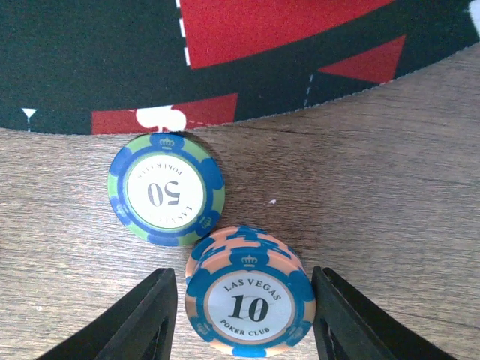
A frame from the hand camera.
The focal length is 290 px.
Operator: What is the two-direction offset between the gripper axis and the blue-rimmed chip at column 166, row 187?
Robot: Left: 2.6 cm / up: 2.8 cm
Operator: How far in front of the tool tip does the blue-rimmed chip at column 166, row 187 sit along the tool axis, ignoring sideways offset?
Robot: 1.4 cm
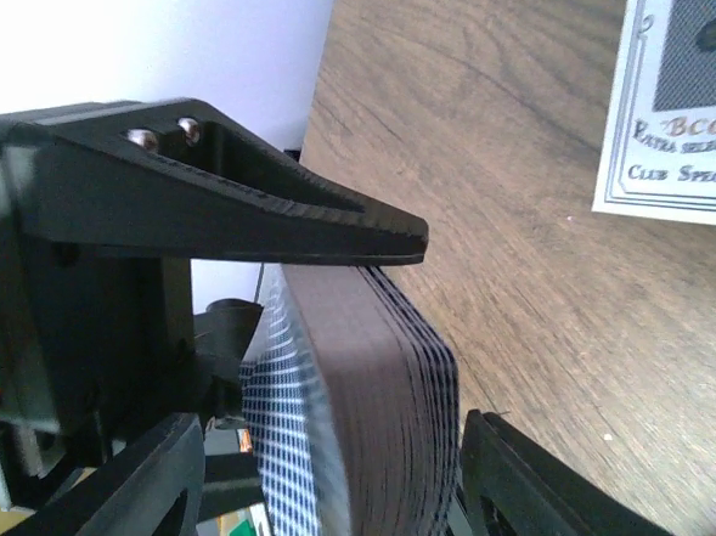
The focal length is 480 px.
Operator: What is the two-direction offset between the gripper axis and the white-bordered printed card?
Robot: Right: 10.8 cm / up: 3.7 cm
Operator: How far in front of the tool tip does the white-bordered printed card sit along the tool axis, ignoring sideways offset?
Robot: 8.5 cm
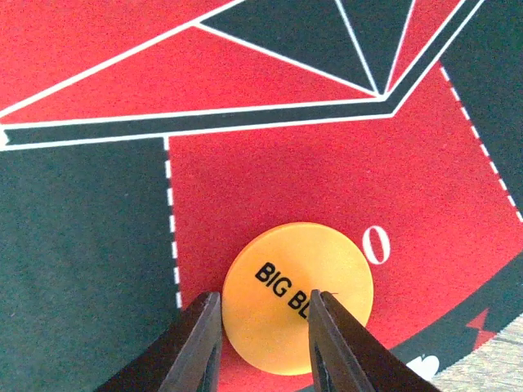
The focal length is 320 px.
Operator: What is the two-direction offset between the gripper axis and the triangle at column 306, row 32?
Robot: Right: 1.1 cm / up: 7.6 cm
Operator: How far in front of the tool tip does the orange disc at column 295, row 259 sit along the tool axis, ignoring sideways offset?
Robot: 0.6 cm
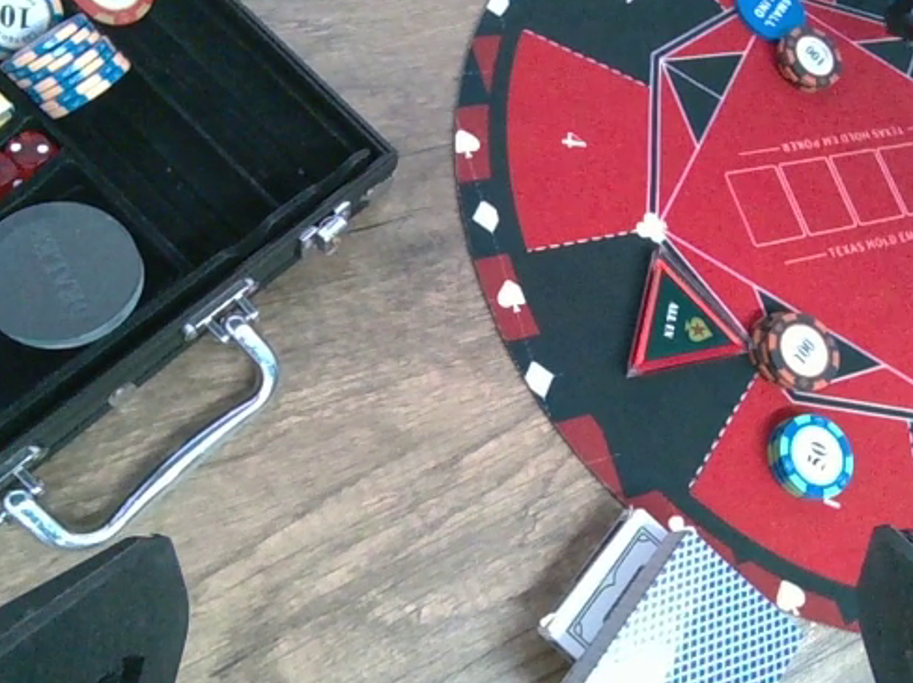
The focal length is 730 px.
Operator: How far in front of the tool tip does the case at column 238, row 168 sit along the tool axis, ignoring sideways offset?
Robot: 24.3 cm
